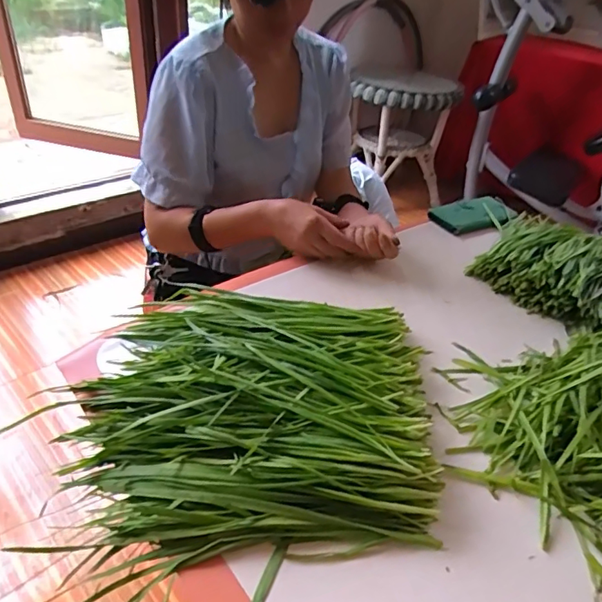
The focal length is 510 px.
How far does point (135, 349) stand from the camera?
58.0 centimetres

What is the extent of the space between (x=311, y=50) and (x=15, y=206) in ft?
4.762

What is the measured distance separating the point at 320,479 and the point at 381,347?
0.602 feet

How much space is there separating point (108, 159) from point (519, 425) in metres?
2.239

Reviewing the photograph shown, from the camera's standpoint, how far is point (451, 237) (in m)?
0.889

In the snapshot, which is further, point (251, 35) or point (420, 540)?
point (251, 35)

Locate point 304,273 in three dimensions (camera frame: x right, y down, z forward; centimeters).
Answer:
(0.5, -4.0, 75.3)

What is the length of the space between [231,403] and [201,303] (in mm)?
200

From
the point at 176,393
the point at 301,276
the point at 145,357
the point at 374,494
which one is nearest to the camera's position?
the point at 374,494

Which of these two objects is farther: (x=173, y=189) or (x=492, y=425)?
(x=173, y=189)

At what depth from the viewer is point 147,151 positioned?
832mm

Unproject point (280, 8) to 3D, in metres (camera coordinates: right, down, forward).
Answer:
(-0.031, -0.451, 0.787)

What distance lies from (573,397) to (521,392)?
2.54 inches

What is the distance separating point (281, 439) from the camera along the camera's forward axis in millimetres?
451

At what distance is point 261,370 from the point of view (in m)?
0.510

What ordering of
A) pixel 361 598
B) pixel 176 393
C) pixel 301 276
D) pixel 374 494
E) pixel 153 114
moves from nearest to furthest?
pixel 361 598
pixel 374 494
pixel 176 393
pixel 301 276
pixel 153 114

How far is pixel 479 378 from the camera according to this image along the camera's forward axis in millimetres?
595

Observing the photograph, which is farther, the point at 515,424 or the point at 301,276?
the point at 301,276

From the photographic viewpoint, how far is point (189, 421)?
46.7cm

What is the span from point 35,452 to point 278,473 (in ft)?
3.558

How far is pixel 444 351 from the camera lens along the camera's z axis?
62.5cm

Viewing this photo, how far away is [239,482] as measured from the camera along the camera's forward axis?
42.6 centimetres

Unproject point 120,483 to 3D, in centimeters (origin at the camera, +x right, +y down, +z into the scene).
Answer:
(-15.5, 15.6, 43.8)
